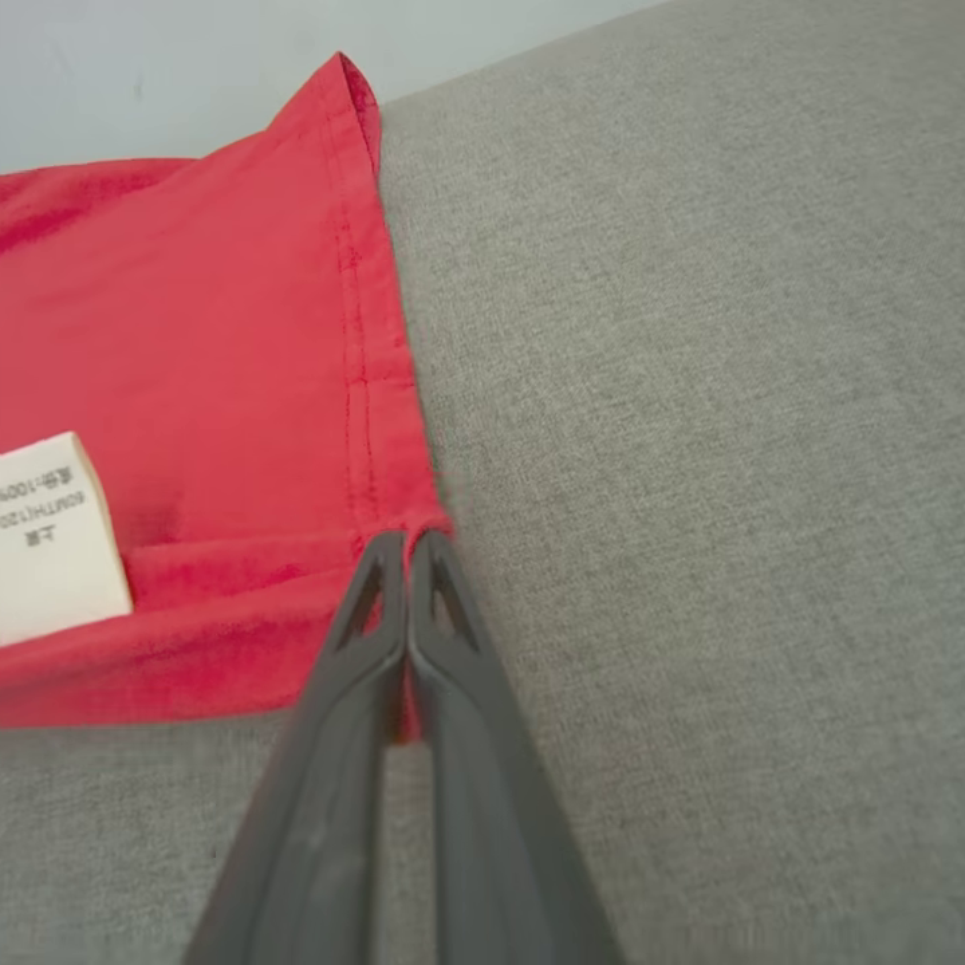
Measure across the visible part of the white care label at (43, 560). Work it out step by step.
True span ~ 3.2 cm
Opposite edges: (14, 450), (62, 629)
Span in the image = sqrt((62 - 14)**2 + (629 - 450)**2) = 185 px
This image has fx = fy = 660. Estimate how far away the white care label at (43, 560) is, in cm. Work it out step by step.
Distance = focal length * true span / span in the image = 660 * 3.2 / 185 = 11.4 cm
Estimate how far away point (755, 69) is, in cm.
22.9
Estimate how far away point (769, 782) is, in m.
0.111
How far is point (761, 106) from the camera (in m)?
0.214
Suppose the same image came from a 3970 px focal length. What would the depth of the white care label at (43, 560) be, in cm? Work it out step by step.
Distance = focal length * true span / span in the image = 3970 * 3.2 / 185 = 68.7 cm
